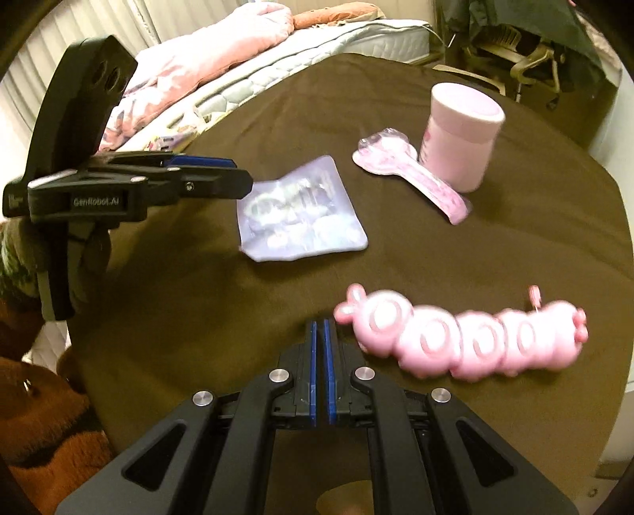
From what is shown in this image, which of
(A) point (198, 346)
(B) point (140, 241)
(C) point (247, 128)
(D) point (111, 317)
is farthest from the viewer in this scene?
(C) point (247, 128)

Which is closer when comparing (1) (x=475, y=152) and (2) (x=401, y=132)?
(1) (x=475, y=152)

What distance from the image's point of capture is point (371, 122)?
20.2 cm

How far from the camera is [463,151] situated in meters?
0.123

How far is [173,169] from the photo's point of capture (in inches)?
4.07

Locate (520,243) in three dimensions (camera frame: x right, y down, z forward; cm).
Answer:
(14.2, -1.6, 12.7)

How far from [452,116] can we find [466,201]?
2.57 inches

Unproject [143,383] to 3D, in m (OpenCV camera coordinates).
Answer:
(-0.127, 0.086, 0.130)

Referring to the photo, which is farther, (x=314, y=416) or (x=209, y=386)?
(x=209, y=386)

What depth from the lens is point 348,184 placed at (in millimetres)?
171

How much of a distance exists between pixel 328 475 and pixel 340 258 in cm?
12.6

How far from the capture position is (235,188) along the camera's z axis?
0.136 meters

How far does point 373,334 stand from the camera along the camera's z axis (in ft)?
0.341

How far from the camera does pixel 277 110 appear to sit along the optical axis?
0.795 ft

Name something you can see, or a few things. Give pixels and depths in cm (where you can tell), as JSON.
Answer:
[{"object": "clear plastic blister wrapper", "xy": [299, 212]}, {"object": "pink spoon-shaped packet", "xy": [412, 174], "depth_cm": 16.0}, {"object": "pink plastic caterpillar toy", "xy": [463, 336], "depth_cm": 9.2}, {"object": "pink lidded cup", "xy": [459, 134], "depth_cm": 11.3}, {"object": "brown-clothed round table", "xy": [515, 245], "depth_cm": 12.7}]

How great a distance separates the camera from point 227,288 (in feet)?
0.493

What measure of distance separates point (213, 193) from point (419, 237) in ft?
0.413
